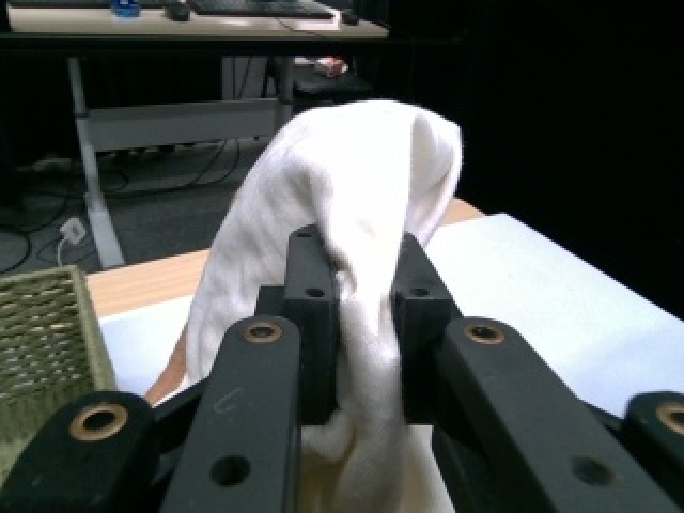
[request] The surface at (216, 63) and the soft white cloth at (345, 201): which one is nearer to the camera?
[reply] soft white cloth at (345, 201)
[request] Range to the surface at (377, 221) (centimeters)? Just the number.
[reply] 9.7
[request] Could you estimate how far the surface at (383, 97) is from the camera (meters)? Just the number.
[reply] 1.490
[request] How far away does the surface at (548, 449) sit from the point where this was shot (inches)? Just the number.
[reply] 2.1
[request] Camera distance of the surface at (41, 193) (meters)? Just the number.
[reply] 1.749
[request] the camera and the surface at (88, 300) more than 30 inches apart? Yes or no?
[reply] no
